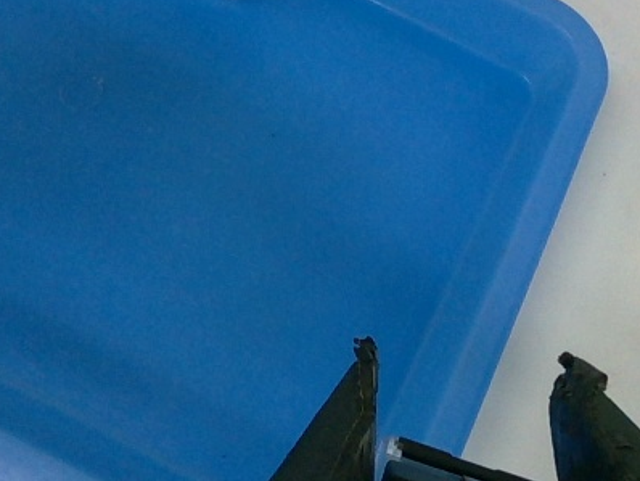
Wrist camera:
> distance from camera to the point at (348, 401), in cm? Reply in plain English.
Somewhere near 8.5 centimeters.
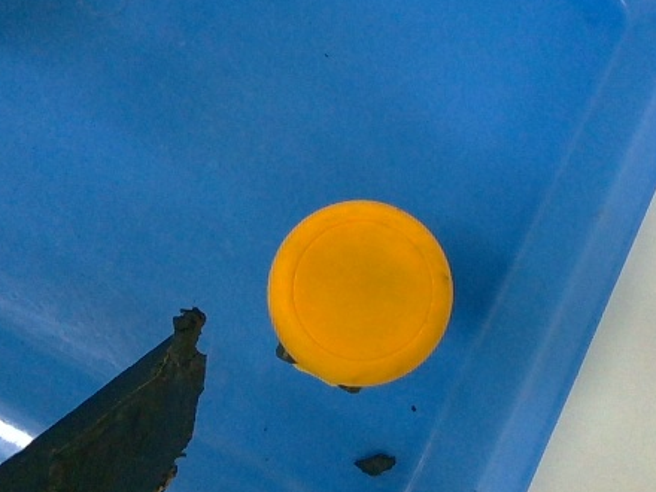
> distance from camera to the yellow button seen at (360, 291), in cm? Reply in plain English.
Somewhere near 12.0 centimeters.
